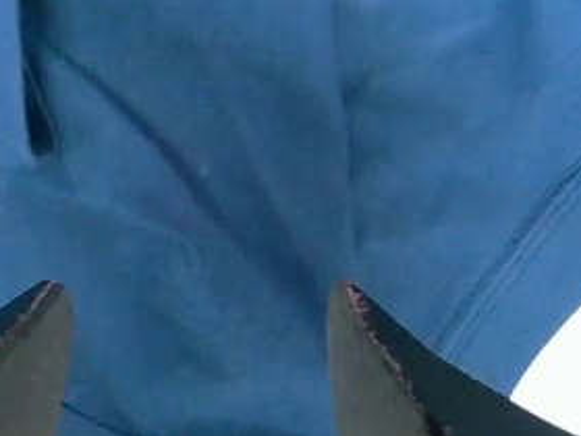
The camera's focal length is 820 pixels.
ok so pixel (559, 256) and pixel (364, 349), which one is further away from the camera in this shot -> Pixel (559, 256)
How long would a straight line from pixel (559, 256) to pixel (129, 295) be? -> 11 cm
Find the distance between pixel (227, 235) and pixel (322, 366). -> 4 cm
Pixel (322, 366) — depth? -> 21 cm
